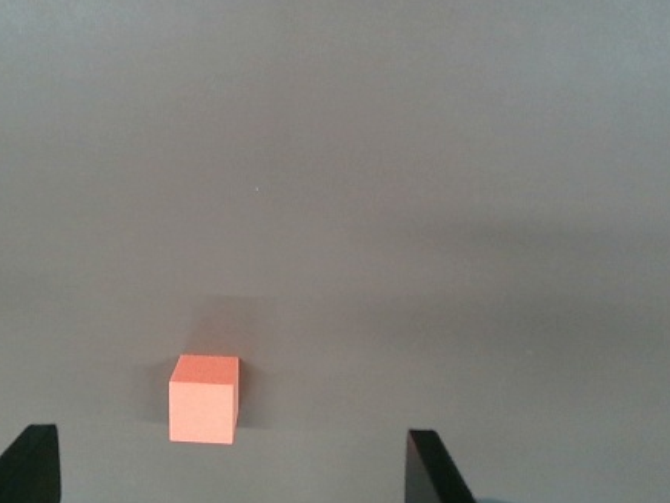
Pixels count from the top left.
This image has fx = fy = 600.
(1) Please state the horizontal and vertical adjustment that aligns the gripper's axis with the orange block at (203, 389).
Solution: Move 5.5 cm left and 14.1 cm down.
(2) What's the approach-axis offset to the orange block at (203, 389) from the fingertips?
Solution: 38.2 cm forward.
